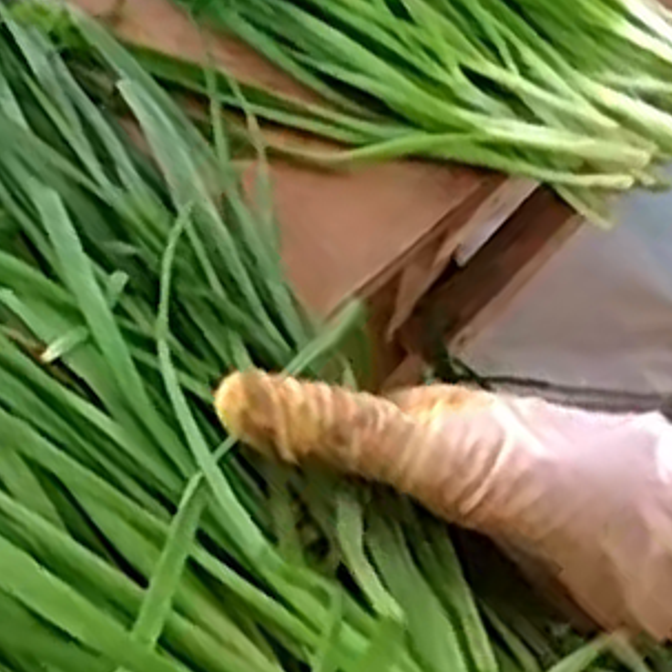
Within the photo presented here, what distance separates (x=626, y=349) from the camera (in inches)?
28.56

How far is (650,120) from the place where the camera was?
0.453 m

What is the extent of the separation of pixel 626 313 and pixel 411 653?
44.3 centimetres

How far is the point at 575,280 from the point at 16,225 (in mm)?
410

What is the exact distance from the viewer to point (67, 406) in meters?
0.327

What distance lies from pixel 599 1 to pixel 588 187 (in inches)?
2.93

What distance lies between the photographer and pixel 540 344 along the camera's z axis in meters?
0.729

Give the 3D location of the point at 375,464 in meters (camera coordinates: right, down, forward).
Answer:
(0.009, 0.029, 0.321)

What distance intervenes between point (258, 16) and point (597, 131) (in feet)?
0.414

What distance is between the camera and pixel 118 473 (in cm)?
32.1

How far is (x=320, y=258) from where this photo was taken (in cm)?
46.0

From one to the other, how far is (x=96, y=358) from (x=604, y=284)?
430 mm

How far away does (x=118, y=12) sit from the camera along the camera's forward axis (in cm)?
48.8

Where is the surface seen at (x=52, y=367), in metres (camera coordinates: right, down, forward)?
(-0.068, 0.007, 0.332)

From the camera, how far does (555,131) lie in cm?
45.6

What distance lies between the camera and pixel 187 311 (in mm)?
362

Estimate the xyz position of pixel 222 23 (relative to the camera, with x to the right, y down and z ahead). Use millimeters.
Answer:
(-41, -112, 489)

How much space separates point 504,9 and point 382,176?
73 mm
